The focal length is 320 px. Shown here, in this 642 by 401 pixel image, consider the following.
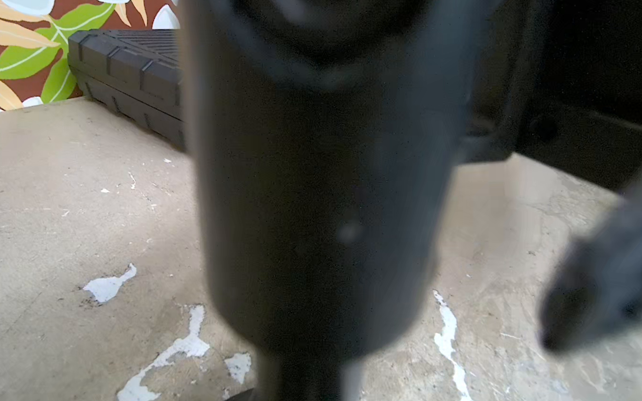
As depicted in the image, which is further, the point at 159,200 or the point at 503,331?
the point at 159,200

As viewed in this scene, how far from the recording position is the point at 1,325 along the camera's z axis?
0.156 meters

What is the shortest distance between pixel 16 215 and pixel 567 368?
38.5 centimetres

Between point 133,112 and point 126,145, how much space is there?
0.047 meters

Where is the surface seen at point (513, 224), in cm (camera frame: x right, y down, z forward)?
(18.9, 2.3, 32.7)

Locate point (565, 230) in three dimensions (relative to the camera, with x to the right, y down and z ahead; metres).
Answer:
(0.243, 0.029, 0.333)

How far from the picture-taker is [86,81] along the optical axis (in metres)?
0.407

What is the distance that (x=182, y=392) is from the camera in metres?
0.146

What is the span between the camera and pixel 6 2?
0.375 metres

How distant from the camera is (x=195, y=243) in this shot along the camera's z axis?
0.232 metres

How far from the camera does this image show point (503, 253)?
283 millimetres

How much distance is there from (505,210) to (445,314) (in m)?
0.183

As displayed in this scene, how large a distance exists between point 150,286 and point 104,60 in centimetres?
29.8

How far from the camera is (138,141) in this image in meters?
0.352

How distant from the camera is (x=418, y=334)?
0.648ft

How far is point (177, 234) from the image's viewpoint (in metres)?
0.236

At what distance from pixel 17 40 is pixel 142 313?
17.12 inches

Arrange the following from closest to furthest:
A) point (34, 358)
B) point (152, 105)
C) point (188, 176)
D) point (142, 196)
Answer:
point (34, 358) < point (142, 196) < point (188, 176) < point (152, 105)

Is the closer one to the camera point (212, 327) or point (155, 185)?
point (212, 327)

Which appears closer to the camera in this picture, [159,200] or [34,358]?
[34,358]

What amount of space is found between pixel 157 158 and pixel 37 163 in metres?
0.103

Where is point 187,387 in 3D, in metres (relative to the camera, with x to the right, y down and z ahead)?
(-0.066, 0.086, 0.148)

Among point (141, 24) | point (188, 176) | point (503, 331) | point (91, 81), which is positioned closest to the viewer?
point (503, 331)
